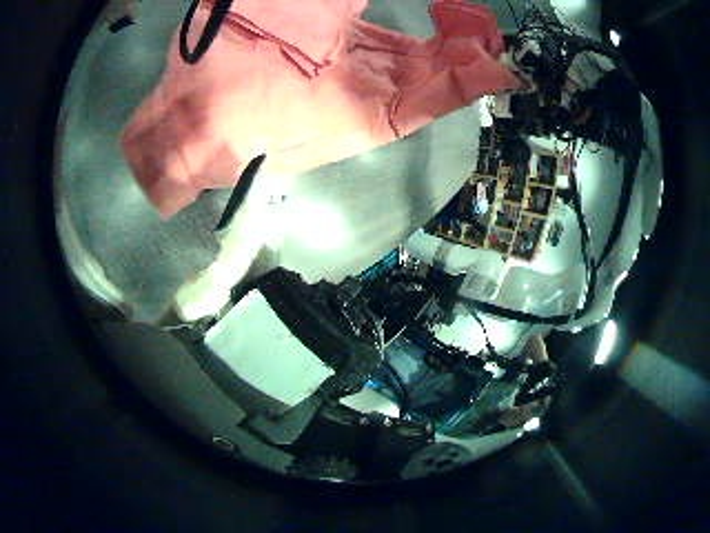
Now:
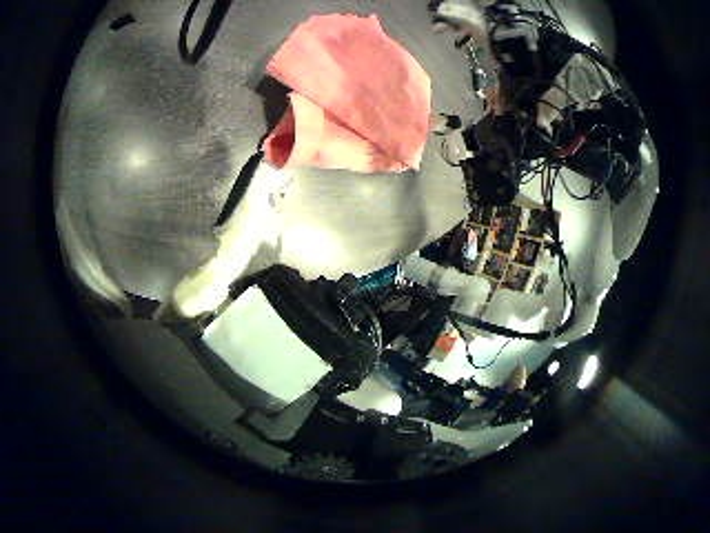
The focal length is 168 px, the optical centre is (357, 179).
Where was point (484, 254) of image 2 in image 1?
[496, 205]
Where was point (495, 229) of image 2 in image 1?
[504, 179]
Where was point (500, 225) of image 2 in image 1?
[508, 174]
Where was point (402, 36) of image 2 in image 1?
out of view
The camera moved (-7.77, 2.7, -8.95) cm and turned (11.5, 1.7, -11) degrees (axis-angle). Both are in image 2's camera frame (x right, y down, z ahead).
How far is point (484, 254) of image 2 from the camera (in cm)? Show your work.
Match in image 1: (496, 205)
Lens distortion: too large to triangulate
Depth by eye ≈ 180.1 cm
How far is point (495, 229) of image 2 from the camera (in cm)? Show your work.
Match in image 1: (504, 179)
Lens distortion: too large to triangulate
Depth by eye ≈ 176.2 cm
